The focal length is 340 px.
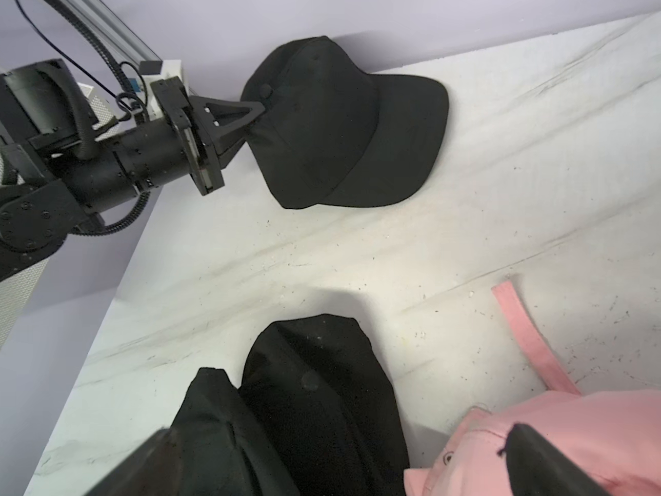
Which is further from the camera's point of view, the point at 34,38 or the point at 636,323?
the point at 34,38

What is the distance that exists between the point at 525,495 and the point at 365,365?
22.8cm

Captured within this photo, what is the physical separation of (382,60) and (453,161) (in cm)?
21.0

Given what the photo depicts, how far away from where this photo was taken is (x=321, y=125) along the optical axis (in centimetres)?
38.5

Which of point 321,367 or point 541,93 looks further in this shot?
point 541,93

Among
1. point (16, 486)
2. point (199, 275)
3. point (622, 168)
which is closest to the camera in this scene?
point (622, 168)

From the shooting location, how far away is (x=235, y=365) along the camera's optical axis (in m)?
0.411

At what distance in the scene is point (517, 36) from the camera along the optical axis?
39.8 centimetres

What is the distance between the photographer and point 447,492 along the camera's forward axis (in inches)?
7.03

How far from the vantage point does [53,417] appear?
581mm

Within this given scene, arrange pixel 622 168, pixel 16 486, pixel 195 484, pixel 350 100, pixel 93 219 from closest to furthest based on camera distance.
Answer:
pixel 195 484 < pixel 622 168 < pixel 93 219 < pixel 350 100 < pixel 16 486

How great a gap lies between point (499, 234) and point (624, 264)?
0.092 m

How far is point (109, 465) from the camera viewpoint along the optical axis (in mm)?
448

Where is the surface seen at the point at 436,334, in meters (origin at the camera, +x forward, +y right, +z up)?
(0.310, 0.096, -0.073)

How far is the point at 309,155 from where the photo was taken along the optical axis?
0.395 meters

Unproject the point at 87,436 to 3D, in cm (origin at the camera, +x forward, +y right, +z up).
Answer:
(49.2, -34.1, -24.7)

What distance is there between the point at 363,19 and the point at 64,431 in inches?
27.38

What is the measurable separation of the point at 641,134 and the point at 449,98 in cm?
18.7

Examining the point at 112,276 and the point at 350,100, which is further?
the point at 112,276

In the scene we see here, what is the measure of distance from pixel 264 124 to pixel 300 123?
0.142 feet

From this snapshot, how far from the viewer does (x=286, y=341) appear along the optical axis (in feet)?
1.020

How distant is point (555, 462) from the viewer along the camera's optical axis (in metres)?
0.075

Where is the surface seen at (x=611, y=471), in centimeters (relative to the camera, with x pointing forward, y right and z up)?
(14.3, 12.0, -8.9)
